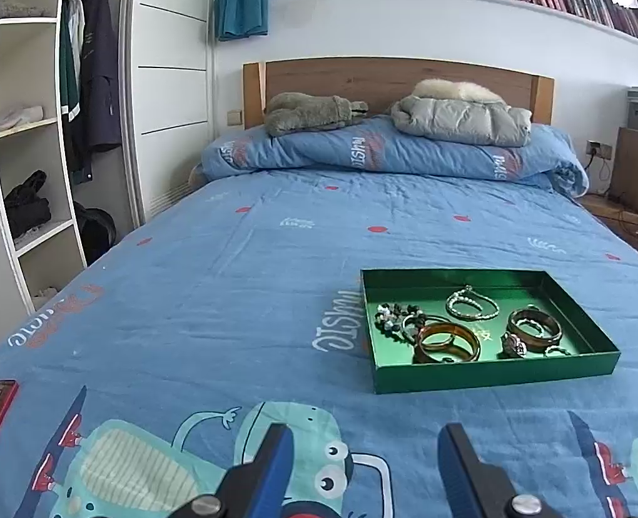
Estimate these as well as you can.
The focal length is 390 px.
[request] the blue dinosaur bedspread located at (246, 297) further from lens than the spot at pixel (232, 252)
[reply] no
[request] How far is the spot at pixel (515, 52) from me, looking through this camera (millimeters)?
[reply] Its depth is about 1580 mm.
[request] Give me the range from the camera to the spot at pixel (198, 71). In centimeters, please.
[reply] 180.9 cm, roughly.
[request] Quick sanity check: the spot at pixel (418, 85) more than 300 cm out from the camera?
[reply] no
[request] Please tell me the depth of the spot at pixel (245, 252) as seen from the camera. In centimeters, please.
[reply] Roughly 72.8 cm.
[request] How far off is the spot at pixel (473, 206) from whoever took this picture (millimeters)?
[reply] About 1020 mm from the camera.
